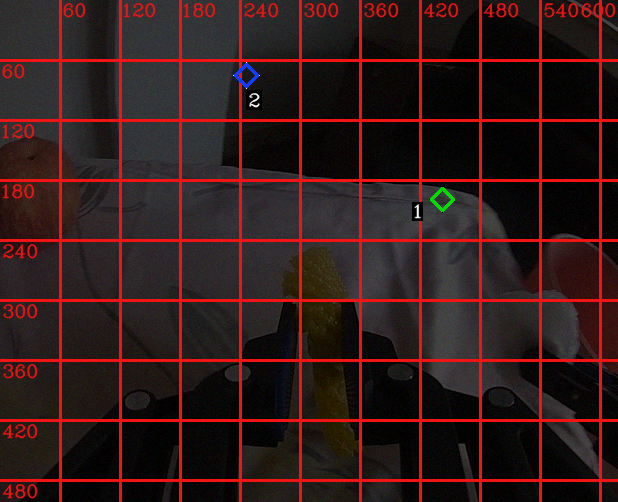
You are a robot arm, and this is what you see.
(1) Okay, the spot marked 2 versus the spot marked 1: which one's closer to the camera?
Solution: I'd say the spot marked 1.
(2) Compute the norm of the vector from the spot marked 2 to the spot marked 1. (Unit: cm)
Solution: My estimate is 88.3 cm.
